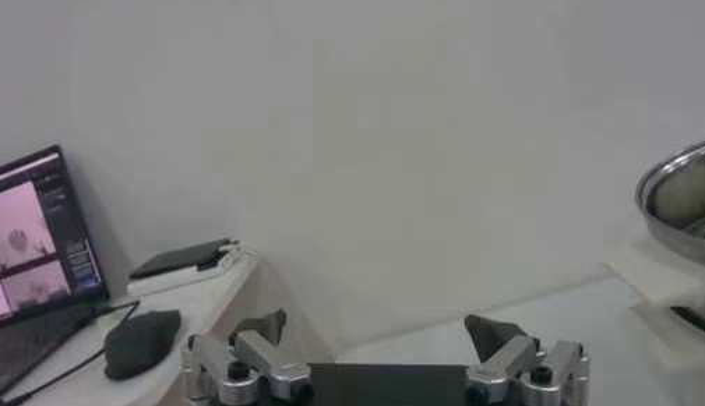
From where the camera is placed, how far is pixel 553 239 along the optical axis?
66.0 cm

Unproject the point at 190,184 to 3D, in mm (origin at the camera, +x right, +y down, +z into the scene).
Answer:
(-248, -28, 708)

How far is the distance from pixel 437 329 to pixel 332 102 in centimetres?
37.1

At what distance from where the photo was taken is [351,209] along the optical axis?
0.686 m

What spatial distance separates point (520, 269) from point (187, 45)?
581 millimetres

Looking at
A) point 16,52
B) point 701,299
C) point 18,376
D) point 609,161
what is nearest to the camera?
point 701,299

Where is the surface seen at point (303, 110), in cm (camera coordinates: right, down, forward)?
(-7.0, -13.1, 65.7)

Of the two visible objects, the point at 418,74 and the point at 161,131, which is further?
the point at 161,131

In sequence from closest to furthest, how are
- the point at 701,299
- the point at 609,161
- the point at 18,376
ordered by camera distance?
1. the point at 701,299
2. the point at 18,376
3. the point at 609,161

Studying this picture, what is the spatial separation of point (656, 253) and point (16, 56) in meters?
0.850

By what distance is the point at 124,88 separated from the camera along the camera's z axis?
0.682 meters

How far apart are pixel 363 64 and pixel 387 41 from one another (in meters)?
0.044

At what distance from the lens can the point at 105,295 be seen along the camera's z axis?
0.718 m

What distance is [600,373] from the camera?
503 millimetres

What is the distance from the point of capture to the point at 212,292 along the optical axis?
1.976 ft

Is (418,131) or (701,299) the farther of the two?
(418,131)

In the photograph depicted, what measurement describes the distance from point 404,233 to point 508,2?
0.343 m

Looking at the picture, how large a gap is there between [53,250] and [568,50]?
810 mm

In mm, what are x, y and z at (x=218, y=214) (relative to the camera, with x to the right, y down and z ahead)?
(-208, 17, 714)

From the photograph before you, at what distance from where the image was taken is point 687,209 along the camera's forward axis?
43.0cm

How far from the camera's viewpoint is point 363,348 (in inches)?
28.45

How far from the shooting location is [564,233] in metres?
0.656

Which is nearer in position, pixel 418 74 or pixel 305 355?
pixel 418 74
